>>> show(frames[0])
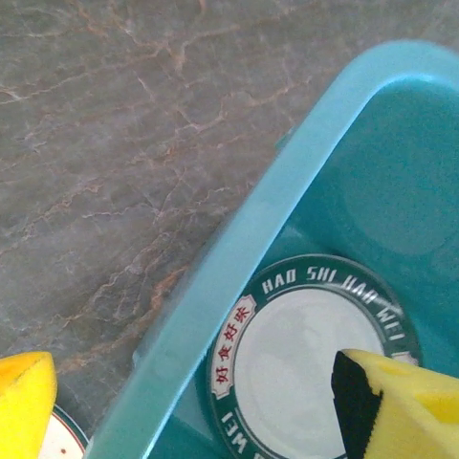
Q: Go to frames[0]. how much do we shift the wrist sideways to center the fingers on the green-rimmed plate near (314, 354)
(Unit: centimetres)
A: right by 9.8 centimetres
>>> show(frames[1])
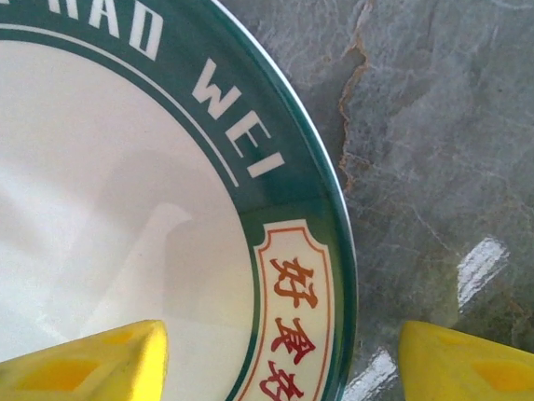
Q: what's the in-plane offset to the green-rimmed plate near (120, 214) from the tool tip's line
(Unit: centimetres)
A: left by 4.7 centimetres, up by 2.3 centimetres
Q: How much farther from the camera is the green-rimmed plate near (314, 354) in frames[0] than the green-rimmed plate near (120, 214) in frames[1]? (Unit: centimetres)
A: 19.0 centimetres
